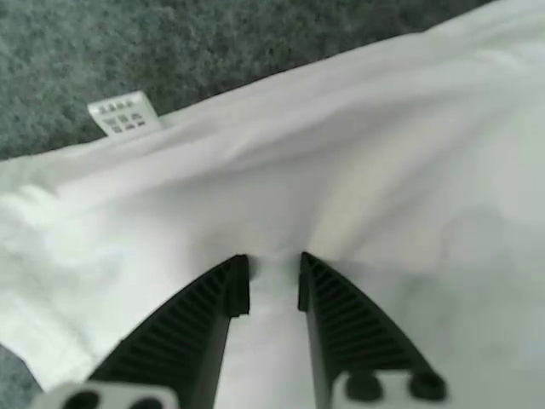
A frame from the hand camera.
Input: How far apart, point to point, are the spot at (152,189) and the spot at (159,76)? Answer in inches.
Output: 1.6 in.
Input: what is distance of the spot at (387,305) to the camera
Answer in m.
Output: 0.154 m.
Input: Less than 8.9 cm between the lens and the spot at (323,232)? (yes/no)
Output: No.
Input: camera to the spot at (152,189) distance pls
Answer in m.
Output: 0.133 m.
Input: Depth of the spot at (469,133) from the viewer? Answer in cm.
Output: 13.5 cm.
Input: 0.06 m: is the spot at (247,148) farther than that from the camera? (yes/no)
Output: Yes.
